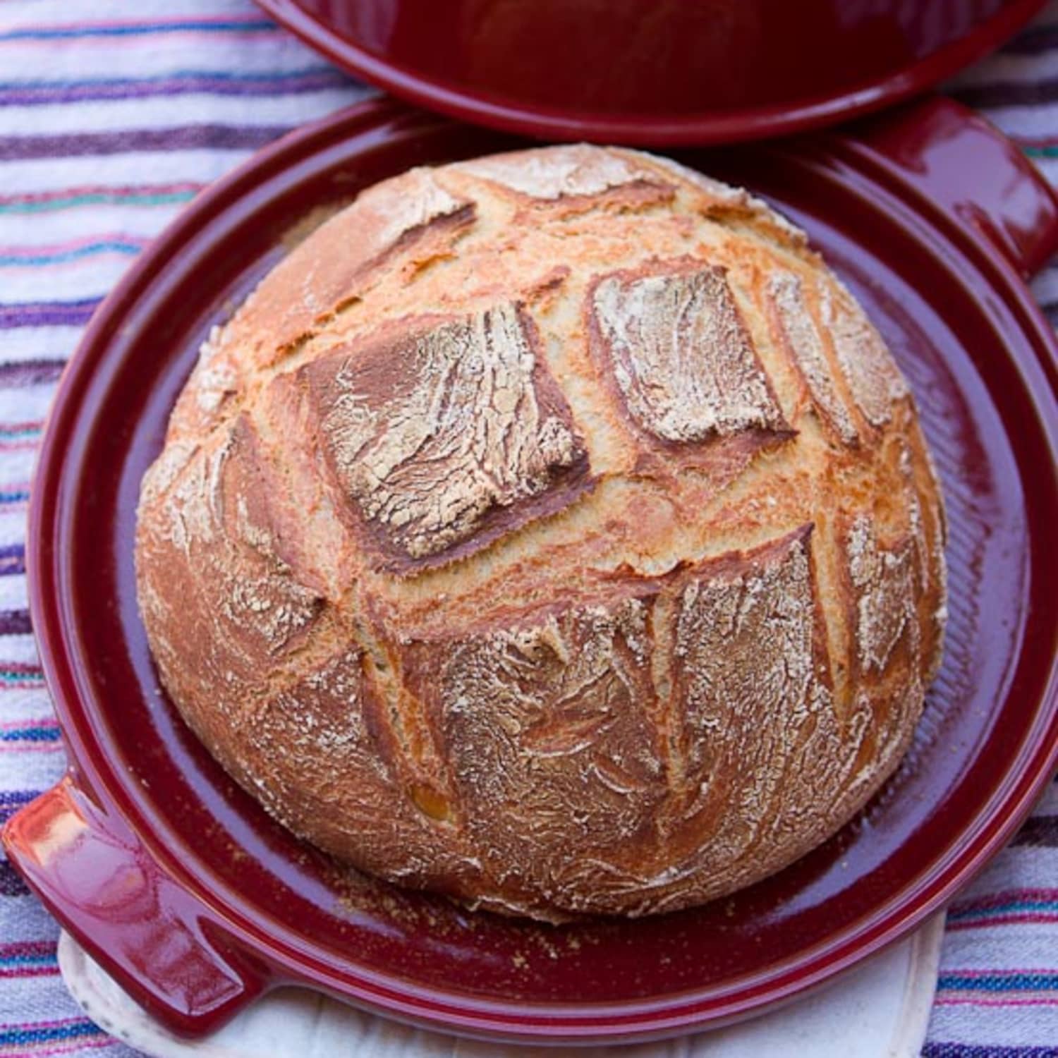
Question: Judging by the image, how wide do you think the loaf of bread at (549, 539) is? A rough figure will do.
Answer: 225mm, roughly.

